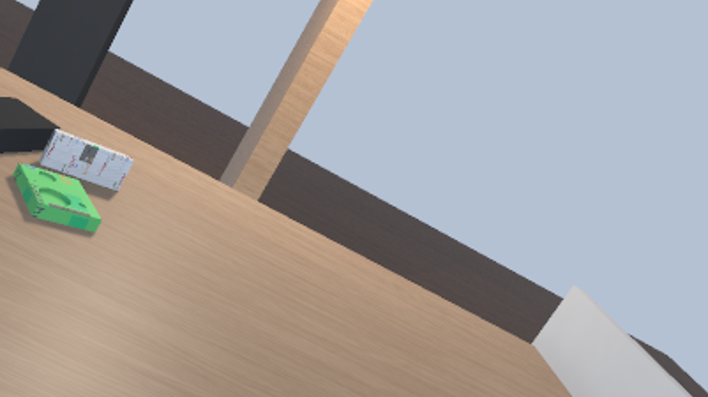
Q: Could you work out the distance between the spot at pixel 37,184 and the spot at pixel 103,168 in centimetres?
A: 13.3
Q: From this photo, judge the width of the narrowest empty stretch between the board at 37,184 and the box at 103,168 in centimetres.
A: 4.7
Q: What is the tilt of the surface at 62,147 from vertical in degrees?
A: 1
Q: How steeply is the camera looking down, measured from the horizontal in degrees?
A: 11
